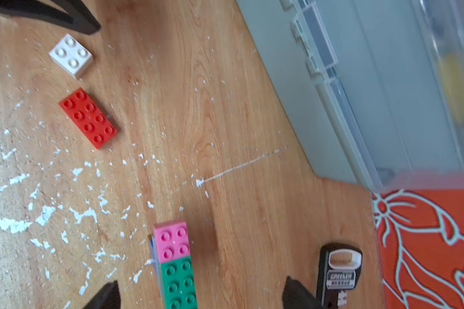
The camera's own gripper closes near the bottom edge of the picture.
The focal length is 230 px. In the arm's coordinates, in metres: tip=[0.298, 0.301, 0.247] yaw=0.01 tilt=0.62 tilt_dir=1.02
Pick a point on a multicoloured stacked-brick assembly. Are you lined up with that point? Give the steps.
Multicoloured stacked-brick assembly: at (169, 243)
Where the gripper would land if lowered vertically: (142, 212)
Gap right in the picture ≈ 0.015 m
Gap up in the picture ≈ -0.015 m
Picture right, in the arm's axes = (cos(yaw), sin(yaw)) = (cos(0.01), sin(0.01)) = (1.000, 0.010)
Picture up, in the arm's axes = (-sin(yaw), cos(yaw)) = (-0.010, 1.000)
Move = gap right × picture right + gap up × picture up = 0.015 × (1.000, 0.010) + (-0.015) × (-0.010, 1.000) = (0.015, -0.015) m
Goal = tip + move = (0.298, 0.301) + (0.015, -0.015) = (0.313, 0.286) m
Distance to move = √(0.015² + (-0.015)²) = 0.021 m
Lined up (within 0.02 m)? 0.021 ≥ 0.02, so no
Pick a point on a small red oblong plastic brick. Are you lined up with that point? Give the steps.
Small red oblong plastic brick: at (82, 111)
Where the gripper would land if lowered vertically: (142, 212)
Gap right in the picture ≈ -0.074 m
Gap up in the picture ≈ 0.118 m
Picture right, in the arm's axes = (cos(yaw), sin(yaw)) = (cos(0.01), sin(0.01)) = (1.000, 0.010)
Picture up, in the arm's axes = (-sin(yaw), cos(yaw)) = (-0.010, 1.000)
Move = gap right × picture right + gap up × picture up = -0.074 × (1.000, 0.010) + 0.118 × (-0.010, 1.000) = (-0.075, 0.117) m
Goal = tip + move = (0.298, 0.301) + (-0.075, 0.117) = (0.223, 0.418) m
Distance to move = √((-0.075)² + 0.117²) = 0.139 m
Lined up (within 0.02 m)? 0.139 ≥ 0.02, so no
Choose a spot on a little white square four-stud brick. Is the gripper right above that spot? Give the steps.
Little white square four-stud brick: at (69, 54)
Where the gripper would land if lowered vertically: (142, 212)
Gap right in the picture ≈ -0.089 m
Gap up in the picture ≈ 0.178 m
Picture right, in the arm's axes = (cos(yaw), sin(yaw)) = (cos(0.01), sin(0.01)) = (1.000, 0.010)
Picture up, in the arm's axes = (-sin(yaw), cos(yaw)) = (-0.010, 1.000)
Move = gap right × picture right + gap up × picture up = -0.089 × (1.000, 0.010) + 0.178 × (-0.010, 1.000) = (-0.091, 0.177) m
Goal = tip + move = (0.298, 0.301) + (-0.091, 0.177) = (0.207, 0.478) m
Distance to move = √((-0.091)² + 0.177²) = 0.199 m
Lined up (within 0.02 m)? 0.199 ≥ 0.02, so no
